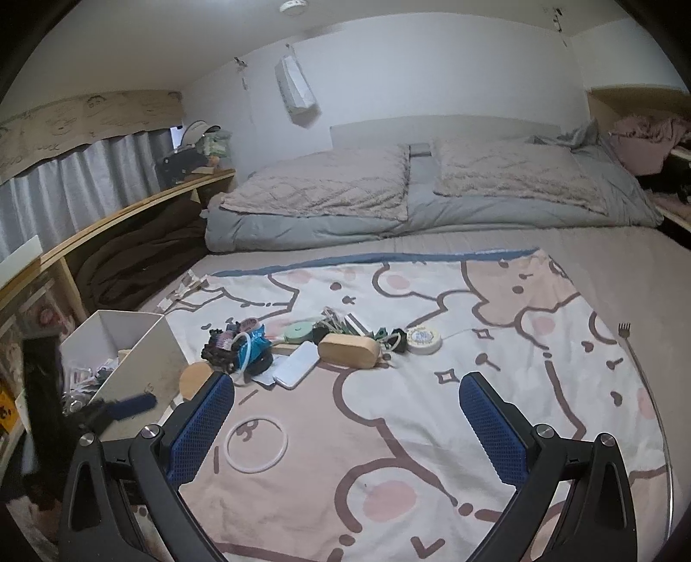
How far into the scene is pixel <303, 146>, counting from the camera (centimetres)? Roughly is fine.
Roughly 113 cm from the viewpoint.
From the camera, how far is pixel <331, 112> (centimetres)? Roughly is fine.
I'd estimate 102 cm.
depth check: pixel <423, 349> vs pixel <235, 109>, which is farther
That would be pixel <235, 109>.
How much distance separates the camera from pixel <384, 105> (centimetres)? Roughly is fine.
Roughly 96 cm.
I need to know: is pixel <481, 164> over 55 cm from the camera? Yes or no?
yes
